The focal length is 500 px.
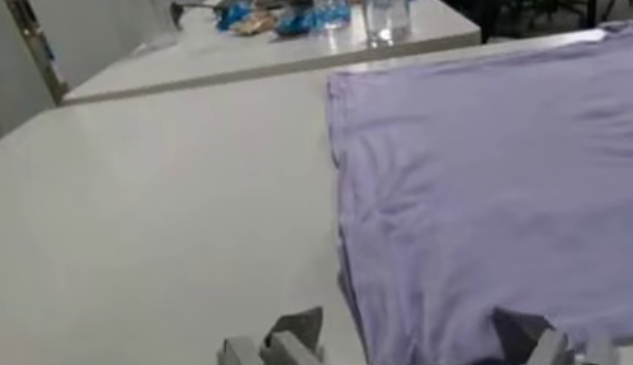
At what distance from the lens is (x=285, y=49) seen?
2.511ft

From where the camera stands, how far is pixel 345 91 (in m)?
0.493

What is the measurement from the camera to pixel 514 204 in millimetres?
288

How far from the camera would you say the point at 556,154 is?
0.328 metres

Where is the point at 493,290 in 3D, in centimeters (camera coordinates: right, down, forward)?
(9.1, 5.5, 24.3)

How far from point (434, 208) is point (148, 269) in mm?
185

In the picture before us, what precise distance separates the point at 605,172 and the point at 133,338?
0.298 m

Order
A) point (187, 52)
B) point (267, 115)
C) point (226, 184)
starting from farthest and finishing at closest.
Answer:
point (187, 52), point (267, 115), point (226, 184)

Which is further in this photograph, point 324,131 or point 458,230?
point 324,131

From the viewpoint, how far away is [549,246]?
0.823 ft

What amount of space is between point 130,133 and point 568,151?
17.26 inches

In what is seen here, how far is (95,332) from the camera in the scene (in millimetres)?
286

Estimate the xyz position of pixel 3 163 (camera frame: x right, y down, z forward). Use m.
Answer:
(-0.315, -0.018, 0.551)

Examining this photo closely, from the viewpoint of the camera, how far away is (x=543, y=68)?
0.461 metres

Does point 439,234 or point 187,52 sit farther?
point 187,52

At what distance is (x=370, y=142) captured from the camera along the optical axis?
39.2cm

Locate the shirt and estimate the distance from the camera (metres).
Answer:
(593, 174), 0.299 metres

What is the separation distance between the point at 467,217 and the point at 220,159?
24.6cm
